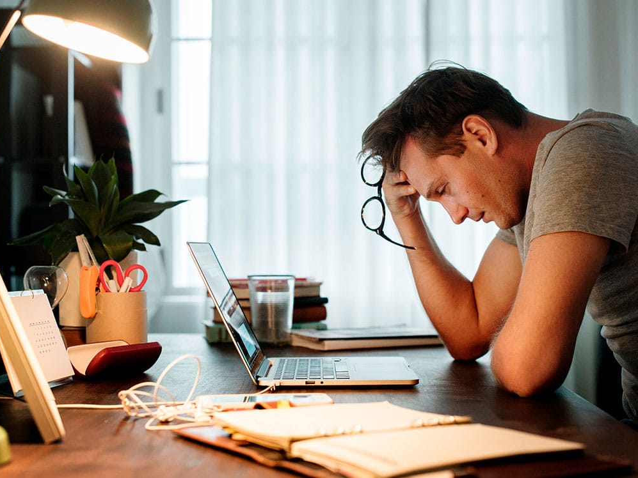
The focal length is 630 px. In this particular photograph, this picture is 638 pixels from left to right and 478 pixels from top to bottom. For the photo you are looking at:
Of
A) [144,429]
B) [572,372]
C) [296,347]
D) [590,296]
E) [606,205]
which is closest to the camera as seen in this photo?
[144,429]

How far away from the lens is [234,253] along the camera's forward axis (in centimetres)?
292

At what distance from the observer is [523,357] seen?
0.93m

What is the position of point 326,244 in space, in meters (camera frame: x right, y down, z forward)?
(0.03, 0.03, 2.94)

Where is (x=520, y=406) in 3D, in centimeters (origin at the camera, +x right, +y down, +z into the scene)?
(28, 23, 87)

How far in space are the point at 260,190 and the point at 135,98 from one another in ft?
2.51

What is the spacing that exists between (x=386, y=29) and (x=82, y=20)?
199 centimetres

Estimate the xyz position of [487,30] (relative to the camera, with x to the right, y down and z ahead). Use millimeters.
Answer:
(805, -993, 3004)

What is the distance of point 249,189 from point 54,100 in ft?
3.15

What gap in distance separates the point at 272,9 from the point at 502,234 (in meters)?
1.92

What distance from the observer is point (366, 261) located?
2.94 metres

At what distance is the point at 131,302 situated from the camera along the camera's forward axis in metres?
1.24

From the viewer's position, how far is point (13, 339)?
0.64m

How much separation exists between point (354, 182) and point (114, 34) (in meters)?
1.74

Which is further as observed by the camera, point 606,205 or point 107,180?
point 107,180

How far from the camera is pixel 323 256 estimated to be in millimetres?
2944

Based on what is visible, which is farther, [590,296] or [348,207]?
[348,207]

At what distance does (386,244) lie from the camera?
2.94 meters

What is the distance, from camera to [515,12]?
3.03 meters

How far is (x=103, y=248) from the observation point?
1344 millimetres

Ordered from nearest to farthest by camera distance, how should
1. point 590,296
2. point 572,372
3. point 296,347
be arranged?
point 590,296 < point 296,347 < point 572,372

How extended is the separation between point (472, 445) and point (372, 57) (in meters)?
2.68
